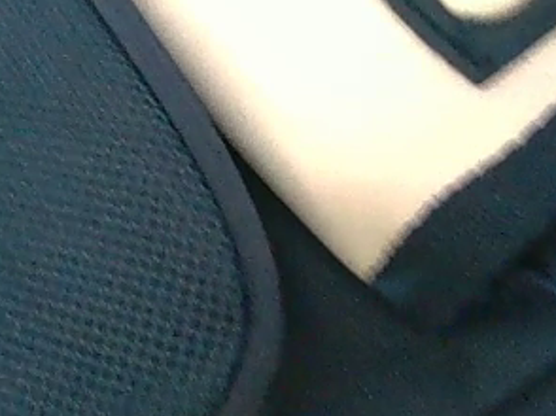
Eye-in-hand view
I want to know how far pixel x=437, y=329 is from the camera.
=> 4.4in
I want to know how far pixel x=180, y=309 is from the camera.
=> 4.2in
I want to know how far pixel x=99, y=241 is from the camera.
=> 4.4in
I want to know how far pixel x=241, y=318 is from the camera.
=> 4.1in
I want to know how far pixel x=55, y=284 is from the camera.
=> 4.4in
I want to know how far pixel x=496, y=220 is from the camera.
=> 4.1in
